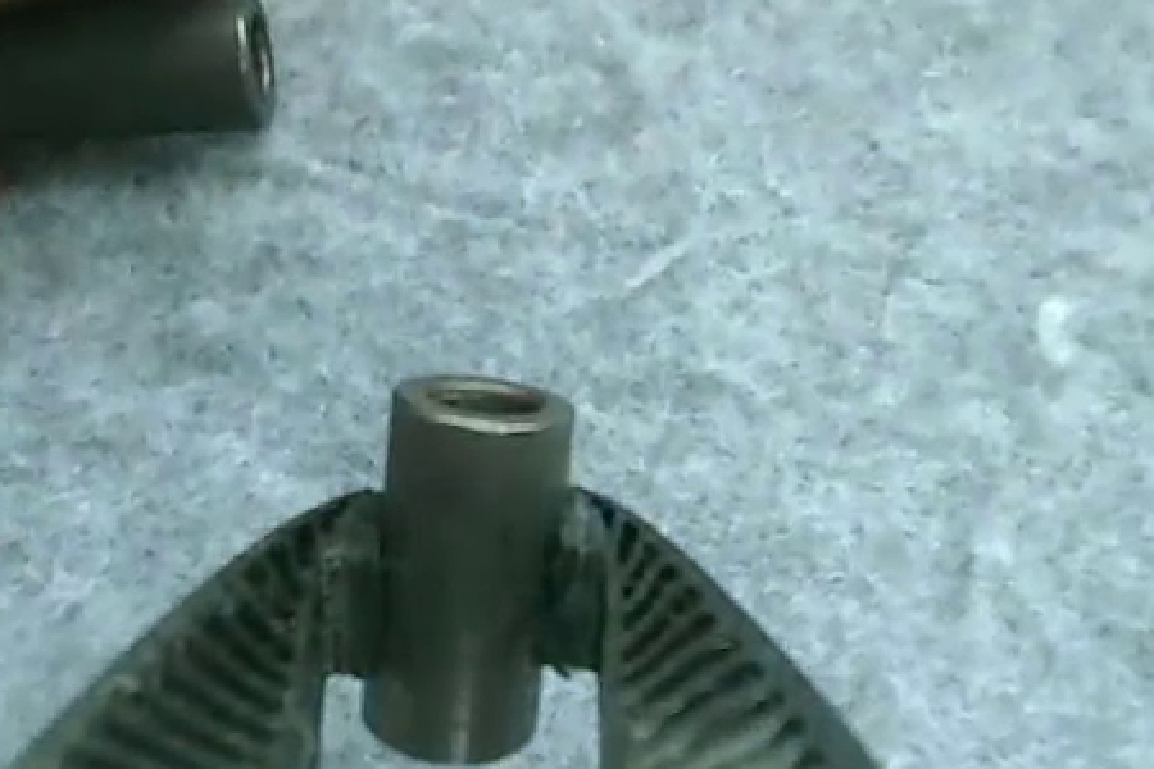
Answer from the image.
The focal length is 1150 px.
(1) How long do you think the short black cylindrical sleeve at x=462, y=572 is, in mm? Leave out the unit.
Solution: 37
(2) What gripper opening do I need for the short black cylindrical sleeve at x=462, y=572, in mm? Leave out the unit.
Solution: 16
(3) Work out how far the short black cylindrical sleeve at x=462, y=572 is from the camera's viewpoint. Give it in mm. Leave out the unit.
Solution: 109
